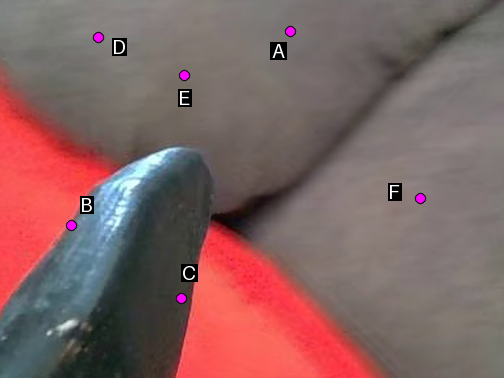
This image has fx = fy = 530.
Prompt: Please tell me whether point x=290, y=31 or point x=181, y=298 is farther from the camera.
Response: point x=290, y=31

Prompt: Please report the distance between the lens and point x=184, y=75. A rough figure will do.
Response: around 26 cm

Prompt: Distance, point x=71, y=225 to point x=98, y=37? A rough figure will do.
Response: around 21 cm

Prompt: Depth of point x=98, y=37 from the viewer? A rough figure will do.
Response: around 26 cm

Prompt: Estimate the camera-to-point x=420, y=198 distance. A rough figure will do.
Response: around 27 cm

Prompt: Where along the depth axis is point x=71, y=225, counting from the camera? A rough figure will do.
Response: around 7 cm

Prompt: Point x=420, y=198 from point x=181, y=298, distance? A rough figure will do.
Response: around 21 cm

